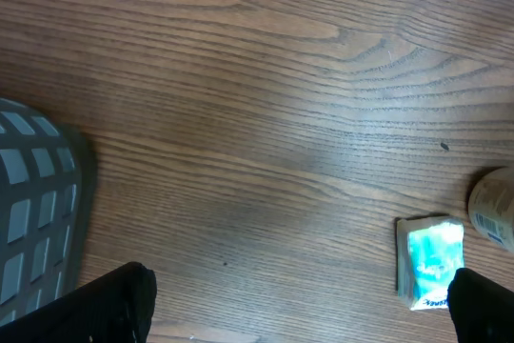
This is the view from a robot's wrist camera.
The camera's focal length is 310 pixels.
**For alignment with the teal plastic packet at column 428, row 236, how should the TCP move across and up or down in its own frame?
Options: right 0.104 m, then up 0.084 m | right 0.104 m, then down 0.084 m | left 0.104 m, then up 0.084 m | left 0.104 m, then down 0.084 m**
right 0.104 m, then down 0.084 m

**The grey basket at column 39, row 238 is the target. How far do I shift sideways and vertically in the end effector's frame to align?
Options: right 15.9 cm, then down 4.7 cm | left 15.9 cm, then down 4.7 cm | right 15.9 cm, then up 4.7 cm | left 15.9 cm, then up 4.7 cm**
left 15.9 cm, then down 4.7 cm

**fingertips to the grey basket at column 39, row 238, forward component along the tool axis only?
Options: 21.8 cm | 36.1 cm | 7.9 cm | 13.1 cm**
7.9 cm

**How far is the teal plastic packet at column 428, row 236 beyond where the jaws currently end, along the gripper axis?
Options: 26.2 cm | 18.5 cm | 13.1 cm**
13.1 cm

